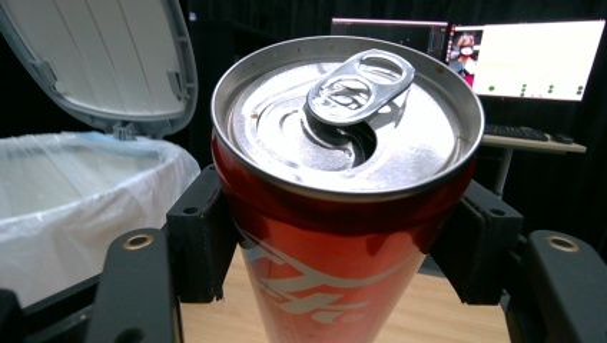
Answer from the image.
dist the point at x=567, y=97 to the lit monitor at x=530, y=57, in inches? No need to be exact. 10
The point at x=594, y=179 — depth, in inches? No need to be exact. 66
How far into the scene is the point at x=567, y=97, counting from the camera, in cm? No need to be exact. 147
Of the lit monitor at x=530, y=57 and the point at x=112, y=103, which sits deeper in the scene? lit monitor at x=530, y=57
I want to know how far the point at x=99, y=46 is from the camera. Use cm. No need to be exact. 29
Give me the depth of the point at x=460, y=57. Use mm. 1607
